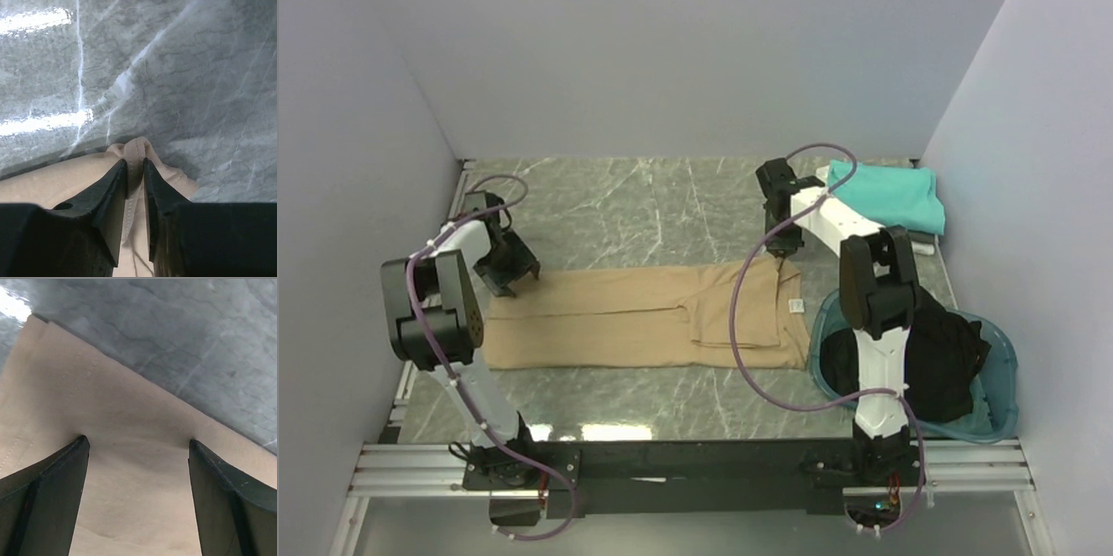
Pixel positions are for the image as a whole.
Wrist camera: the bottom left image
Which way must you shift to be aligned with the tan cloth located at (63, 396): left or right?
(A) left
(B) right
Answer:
A
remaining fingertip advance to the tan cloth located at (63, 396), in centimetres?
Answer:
1.0 centimetres
